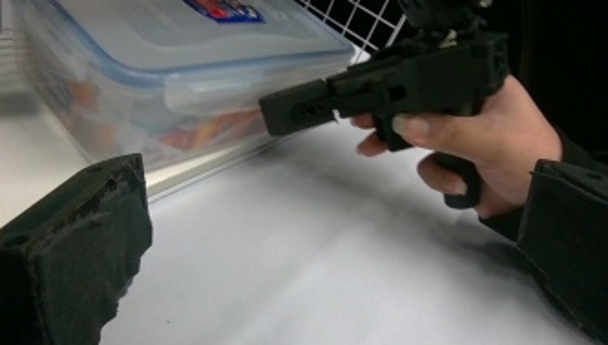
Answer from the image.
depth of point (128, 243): 8.1 centimeters.
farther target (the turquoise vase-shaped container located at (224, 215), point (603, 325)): Turquoise vase-shaped container not visible.
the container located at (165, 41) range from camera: 19.4 centimeters.
